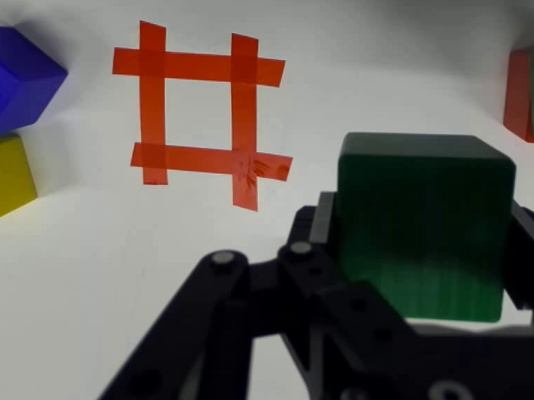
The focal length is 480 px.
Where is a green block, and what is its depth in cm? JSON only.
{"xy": [426, 184], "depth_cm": 14.0}
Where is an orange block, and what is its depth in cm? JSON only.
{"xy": [519, 118], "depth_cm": 28.4}
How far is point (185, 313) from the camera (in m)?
0.101
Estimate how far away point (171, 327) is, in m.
0.095
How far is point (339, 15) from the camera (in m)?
0.311
